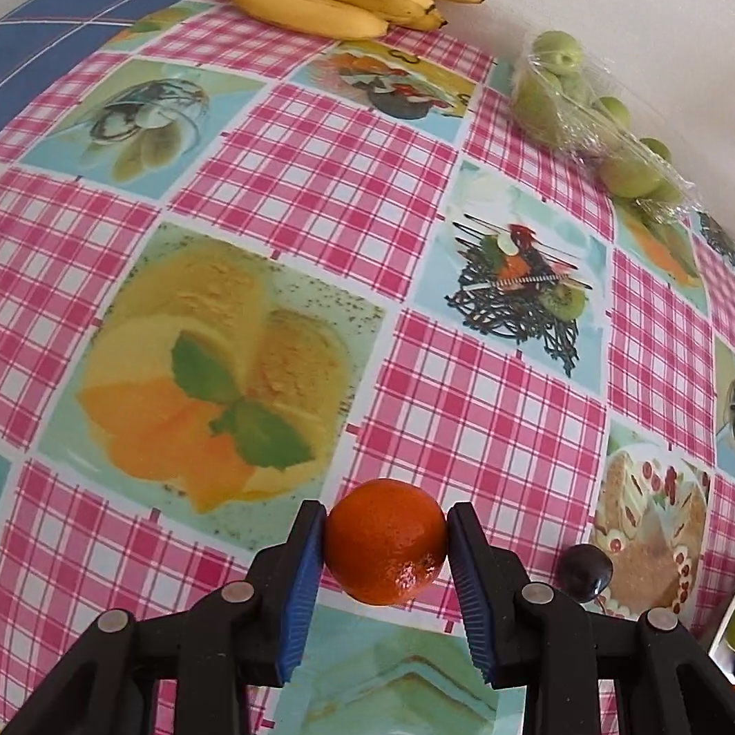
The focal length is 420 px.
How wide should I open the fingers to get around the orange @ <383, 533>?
Approximately 1.3 inches
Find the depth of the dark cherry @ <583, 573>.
Approximately 6.2 inches
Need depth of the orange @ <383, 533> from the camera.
Approximately 4.0 inches
